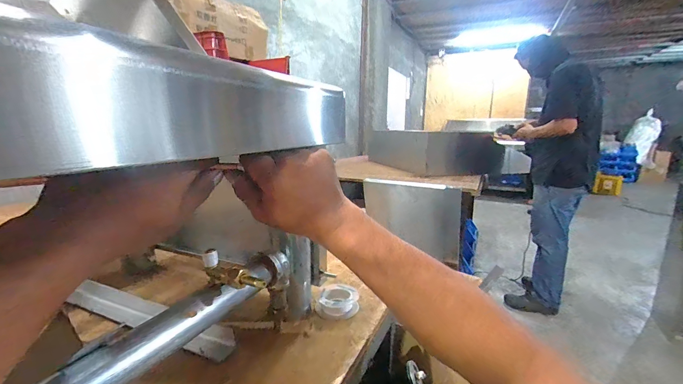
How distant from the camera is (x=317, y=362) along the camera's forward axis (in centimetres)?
34.2

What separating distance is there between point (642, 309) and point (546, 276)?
0.57 metres

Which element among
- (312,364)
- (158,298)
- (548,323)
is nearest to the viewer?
(312,364)

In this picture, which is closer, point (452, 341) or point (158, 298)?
point (452, 341)

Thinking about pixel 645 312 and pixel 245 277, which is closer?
pixel 245 277

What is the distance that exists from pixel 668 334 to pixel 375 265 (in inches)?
85.29

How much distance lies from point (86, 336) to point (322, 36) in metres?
2.43

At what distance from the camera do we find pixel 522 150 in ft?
6.59

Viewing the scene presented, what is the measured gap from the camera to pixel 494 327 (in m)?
0.29

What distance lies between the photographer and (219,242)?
0.53m

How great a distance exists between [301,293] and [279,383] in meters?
0.12

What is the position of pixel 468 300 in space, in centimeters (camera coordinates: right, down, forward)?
(12.1, 10.4, 30.0)

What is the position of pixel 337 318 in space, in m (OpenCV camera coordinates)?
(-0.006, 0.169, 0.421)

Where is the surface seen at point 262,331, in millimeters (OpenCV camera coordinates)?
(-97, 171, 386)

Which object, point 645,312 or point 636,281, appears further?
point 636,281

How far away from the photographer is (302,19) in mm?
2131

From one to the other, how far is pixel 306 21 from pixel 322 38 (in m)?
0.24

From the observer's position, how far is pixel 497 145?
209.5cm

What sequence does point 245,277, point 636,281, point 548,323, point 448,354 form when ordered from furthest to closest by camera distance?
point 636,281 → point 548,323 → point 448,354 → point 245,277

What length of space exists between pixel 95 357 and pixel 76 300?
334 millimetres

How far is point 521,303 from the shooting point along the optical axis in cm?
182.5

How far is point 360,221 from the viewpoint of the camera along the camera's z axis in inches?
12.98

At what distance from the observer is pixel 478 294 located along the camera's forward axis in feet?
1.02
